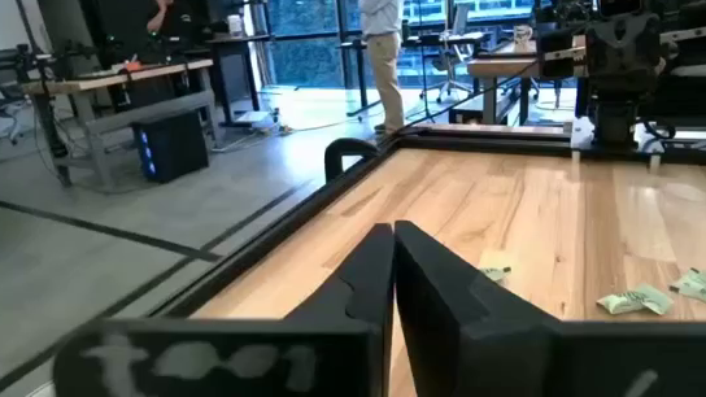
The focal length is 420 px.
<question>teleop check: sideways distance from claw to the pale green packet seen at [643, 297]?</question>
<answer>I need to move sideways to line up with the pale green packet seen at [643, 297], and the move is 9 in right.</answer>
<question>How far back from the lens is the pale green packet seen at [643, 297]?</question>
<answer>The pale green packet seen at [643, 297] has a depth from the camera of 14 in.</answer>
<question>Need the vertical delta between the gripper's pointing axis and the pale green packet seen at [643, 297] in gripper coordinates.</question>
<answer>In the end effector frame, the vertical misalignment between the approach axis and the pale green packet seen at [643, 297] is 7 in down.</answer>
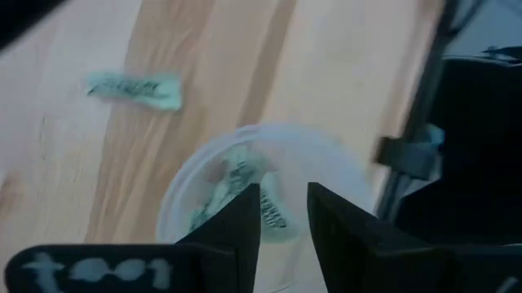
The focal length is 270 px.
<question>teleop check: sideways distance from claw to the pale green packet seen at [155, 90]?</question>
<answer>I need to move sideways to line up with the pale green packet seen at [155, 90], and the move is 3 in left.</answer>
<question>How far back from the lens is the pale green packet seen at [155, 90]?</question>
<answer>The pale green packet seen at [155, 90] has a depth from the camera of 7 in.</answer>
